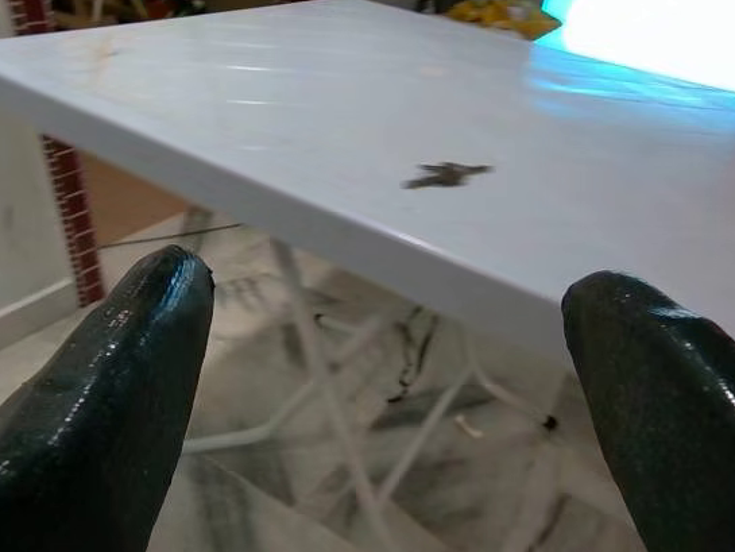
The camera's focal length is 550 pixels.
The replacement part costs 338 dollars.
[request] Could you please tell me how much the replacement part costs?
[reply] 338 dollars.
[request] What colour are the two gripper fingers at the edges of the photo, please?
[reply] The two gripper fingers are black.
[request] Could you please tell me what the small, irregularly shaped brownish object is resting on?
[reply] The small brownish object is on top of the table.
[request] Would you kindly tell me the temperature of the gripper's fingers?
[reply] I can't tell from the photo.
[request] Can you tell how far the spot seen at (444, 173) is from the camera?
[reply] 38.5 centimetres
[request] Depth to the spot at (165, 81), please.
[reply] 49.4 centimetres
